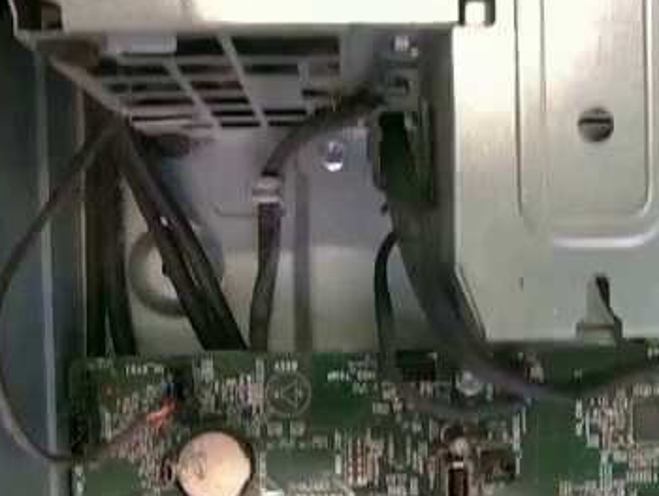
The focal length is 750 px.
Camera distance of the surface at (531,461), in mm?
about 203 millimetres
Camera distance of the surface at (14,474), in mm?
about 176 millimetres
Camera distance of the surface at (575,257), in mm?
about 123 millimetres
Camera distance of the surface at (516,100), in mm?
about 125 millimetres
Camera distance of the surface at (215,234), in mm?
about 223 millimetres
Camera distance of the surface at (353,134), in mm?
about 217 millimetres
